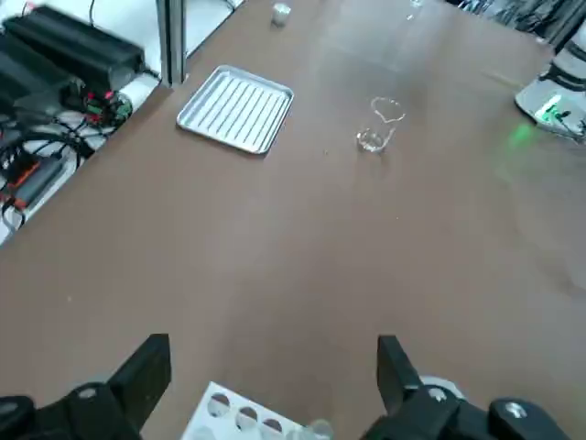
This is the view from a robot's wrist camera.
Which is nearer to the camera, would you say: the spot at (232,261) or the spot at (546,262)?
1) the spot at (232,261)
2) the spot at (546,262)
1
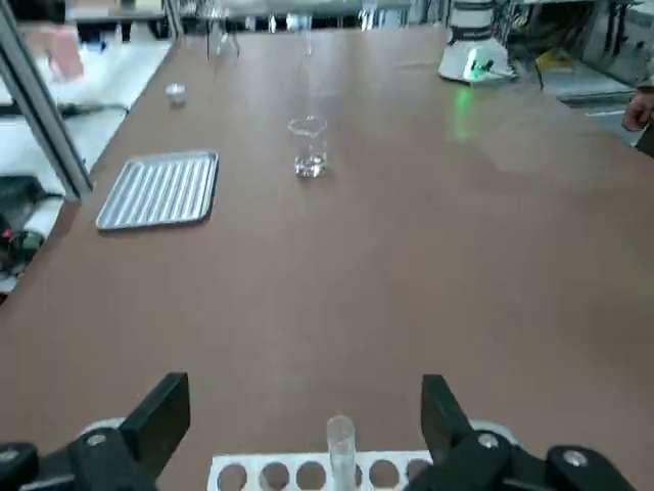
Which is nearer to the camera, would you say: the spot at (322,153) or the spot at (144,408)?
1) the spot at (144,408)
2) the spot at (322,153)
1
